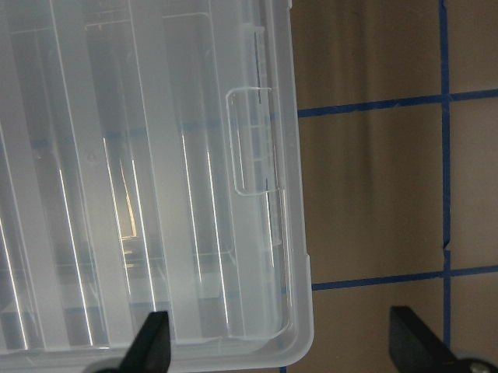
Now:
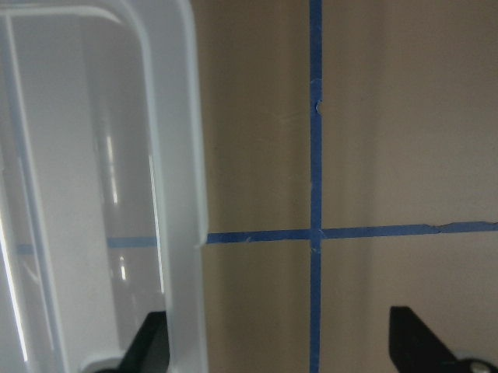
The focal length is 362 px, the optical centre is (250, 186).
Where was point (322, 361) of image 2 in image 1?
[451, 203]
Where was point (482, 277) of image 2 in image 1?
out of view
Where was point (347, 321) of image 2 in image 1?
[469, 168]
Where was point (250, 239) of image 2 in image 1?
[397, 105]
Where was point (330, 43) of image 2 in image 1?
out of view
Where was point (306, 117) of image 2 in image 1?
[436, 11]
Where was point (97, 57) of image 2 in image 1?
out of view
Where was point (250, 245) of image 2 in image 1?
[398, 110]
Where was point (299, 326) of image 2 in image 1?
[433, 174]
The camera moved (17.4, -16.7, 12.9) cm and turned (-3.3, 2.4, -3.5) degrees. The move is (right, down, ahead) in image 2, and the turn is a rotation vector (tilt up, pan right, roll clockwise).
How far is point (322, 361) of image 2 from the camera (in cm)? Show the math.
In image 1: (451, 203)
Lens distortion: small
Corrected for the turn = (451, 203) rotated by (3.3, -2.4, 3.5) degrees = (430, 193)
Disparity in y = 193 - 361 = -168 px
Pixels from centre = 193 - 186 = 7 px
Depth = (focal length * move down - pixels from centre * move ahead) / disparity = (362 * (-16.7) - 7 * 12.9) / (-168) = (-6045.4 - 90.3) / (-168) = -6135.7 / (-168) = 36.5 cm
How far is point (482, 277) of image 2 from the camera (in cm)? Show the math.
In image 1: out of view, so can't triangulate
Estimated depth: about 35.0 cm
